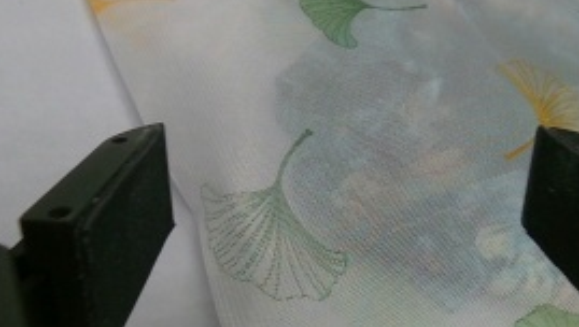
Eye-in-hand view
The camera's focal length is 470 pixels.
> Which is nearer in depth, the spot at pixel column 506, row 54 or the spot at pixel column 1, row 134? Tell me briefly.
The spot at pixel column 1, row 134 is closer to the camera.
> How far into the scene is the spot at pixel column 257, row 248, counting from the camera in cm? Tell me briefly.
The camera is 15.5cm from the spot at pixel column 257, row 248.
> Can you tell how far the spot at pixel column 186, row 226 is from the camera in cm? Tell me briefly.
I'd say 15.8cm.
